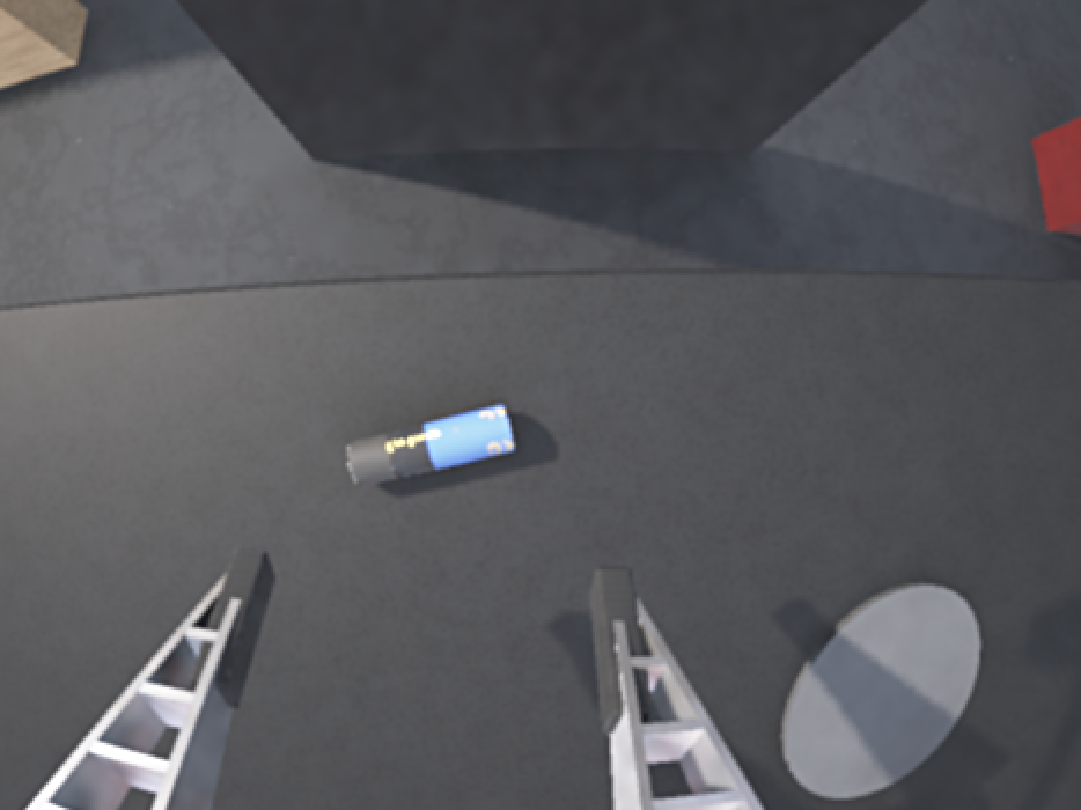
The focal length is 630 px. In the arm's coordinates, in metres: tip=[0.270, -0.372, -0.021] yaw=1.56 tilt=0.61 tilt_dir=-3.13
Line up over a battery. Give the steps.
Battery: pixel (431, 445)
Where the gripper would land if lowered straight down: (449, 511)
Offset right in the picture: about -0.005 m
Offset up in the picture: about 0.023 m
Picture right, in the arm's axes = (cos(yaw), sin(yaw)) = (cos(1.56), sin(1.56)) = (0.011, 1.000)
Picture up, in the arm's axes = (-sin(yaw), cos(yaw)) = (-1.000, 0.011)
Move = offset right * picture right + offset up * picture up = -0.005 * (0.011, 1.000) + 0.023 * (-1.000, 0.011) = (-0.023, -0.005) m
New position = tip + move = (0.270, -0.372) + (-0.023, -0.005) = (0.247, -0.377) m
Distance to move = sqrt((-0.023)^2 + (-0.005)^2) = 0.024 m
Lined up before moving (within 0.02 m)? 0.024 >= 0.02, so no
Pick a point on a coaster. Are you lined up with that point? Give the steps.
Coaster: pixel (880, 690)
Where the gripper would land if lowered straight down: (449, 511)
Offset right in the picture: about 0.173 m
Offset up in the picture: about -0.076 m
Picture right, in the arm's axes = (cos(yaw), sin(yaw)) = (cos(1.56), sin(1.56)) = (0.011, 1.000)
Picture up, in the arm's axes = (-sin(yaw), cos(yaw)) = (-1.000, 0.011)
Move = offset right * picture right + offset up * picture up = 0.173 * (0.011, 1.000) + (-0.076) * (-1.000, 0.011) = (0.078, 0.172) m
New position = tip + move = (0.270, -0.372) + (0.078, 0.172) = (0.348, -0.200) m
Distance to move = sqrt(0.078^2 + 0.172^2) = 0.189 m
Lined up (within 0.02 m)? 0.189 >= 0.02, so no
